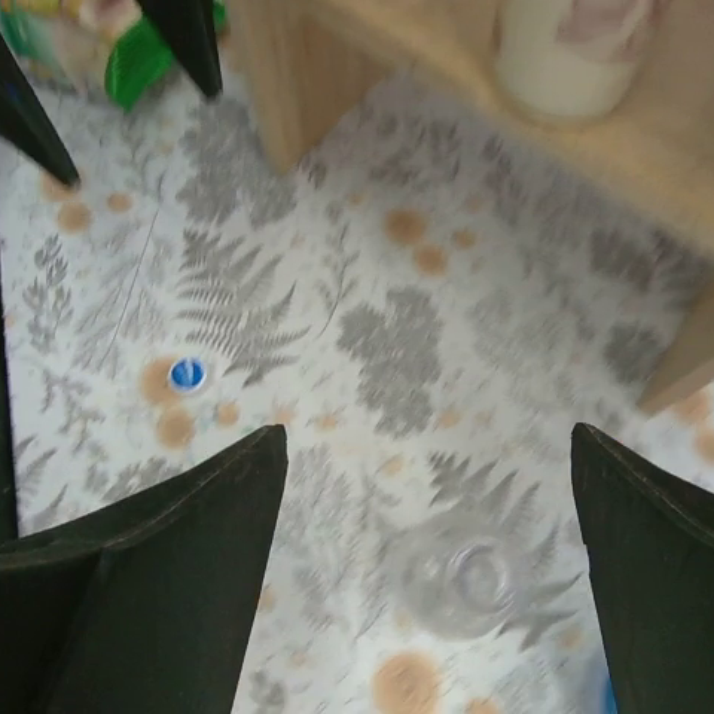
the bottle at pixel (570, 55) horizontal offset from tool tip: right by 63 mm
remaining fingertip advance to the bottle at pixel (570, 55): 198 mm
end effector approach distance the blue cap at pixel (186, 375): 198 mm
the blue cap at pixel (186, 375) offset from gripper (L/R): left by 188 mm
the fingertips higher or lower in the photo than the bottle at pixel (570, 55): lower
